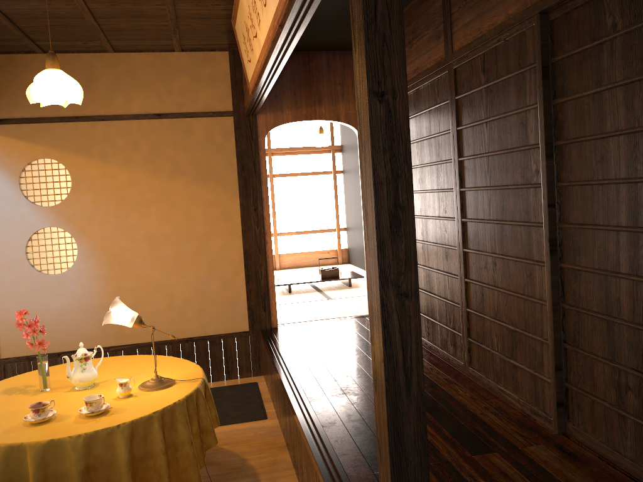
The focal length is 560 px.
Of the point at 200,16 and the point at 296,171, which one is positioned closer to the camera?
the point at 200,16

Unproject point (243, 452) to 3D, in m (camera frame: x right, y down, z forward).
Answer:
(-0.52, 1.51, 3.68)

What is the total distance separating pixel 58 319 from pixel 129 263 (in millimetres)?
768

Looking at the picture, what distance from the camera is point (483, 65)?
10.3ft

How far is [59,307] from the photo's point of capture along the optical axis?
16.0 feet

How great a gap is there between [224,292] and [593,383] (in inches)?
134

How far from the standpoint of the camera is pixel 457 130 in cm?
350

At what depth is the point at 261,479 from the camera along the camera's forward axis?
331cm

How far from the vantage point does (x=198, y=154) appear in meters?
5.07

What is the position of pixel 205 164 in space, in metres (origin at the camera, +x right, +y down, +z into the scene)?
(-1.06, -0.55, 5.09)

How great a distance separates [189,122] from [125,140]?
1.89 ft

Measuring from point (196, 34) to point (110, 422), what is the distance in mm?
3180

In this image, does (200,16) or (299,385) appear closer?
(299,385)

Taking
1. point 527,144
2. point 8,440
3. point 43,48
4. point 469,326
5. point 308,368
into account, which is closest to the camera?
point 8,440

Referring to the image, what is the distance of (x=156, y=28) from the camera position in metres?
4.34

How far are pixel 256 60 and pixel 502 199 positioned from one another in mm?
1758

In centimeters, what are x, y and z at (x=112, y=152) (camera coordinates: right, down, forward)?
(-185, -64, 492)

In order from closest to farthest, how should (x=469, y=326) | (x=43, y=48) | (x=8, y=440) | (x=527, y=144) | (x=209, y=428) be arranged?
(x=8, y=440)
(x=527, y=144)
(x=209, y=428)
(x=469, y=326)
(x=43, y=48)

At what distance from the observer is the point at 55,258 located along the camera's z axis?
708 cm

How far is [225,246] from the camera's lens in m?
5.15

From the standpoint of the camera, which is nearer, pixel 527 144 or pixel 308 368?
pixel 527 144

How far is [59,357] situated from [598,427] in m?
4.28

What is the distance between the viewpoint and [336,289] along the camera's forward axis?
7.22m
